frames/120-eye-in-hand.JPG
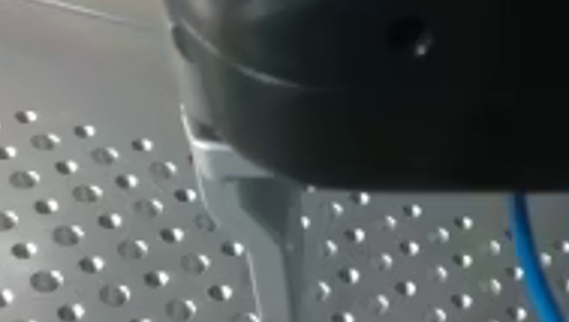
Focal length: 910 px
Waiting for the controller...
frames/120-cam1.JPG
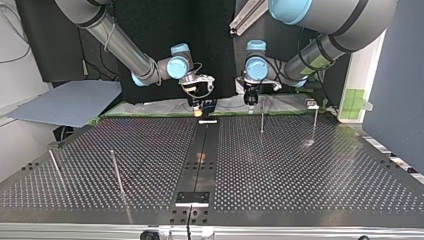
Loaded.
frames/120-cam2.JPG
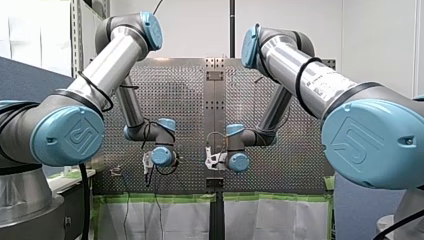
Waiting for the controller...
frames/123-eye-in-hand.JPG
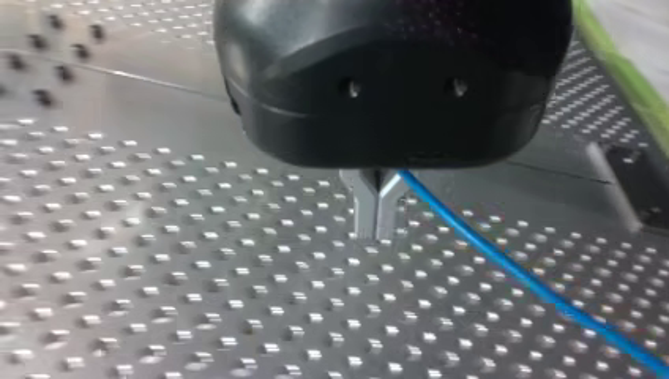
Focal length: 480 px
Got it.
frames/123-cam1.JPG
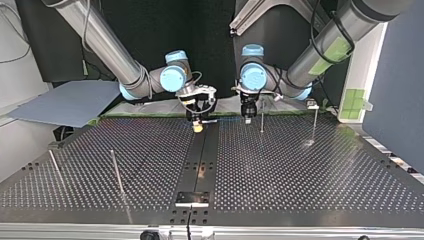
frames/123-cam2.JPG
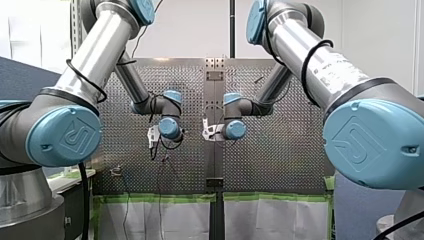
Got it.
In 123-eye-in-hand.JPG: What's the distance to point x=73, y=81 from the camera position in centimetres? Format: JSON {"result_cm": 32.1}
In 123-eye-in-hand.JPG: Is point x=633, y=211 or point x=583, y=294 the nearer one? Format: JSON {"result": "point x=583, y=294"}
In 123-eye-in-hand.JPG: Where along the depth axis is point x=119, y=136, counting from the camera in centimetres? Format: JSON {"result_cm": 29.6}
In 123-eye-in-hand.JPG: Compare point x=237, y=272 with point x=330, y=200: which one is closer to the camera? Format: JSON {"result": "point x=237, y=272"}
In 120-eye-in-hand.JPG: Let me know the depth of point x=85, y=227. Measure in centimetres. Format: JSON {"result_cm": 30.2}
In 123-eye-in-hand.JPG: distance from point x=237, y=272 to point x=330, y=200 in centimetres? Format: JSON {"result_cm": 8.1}
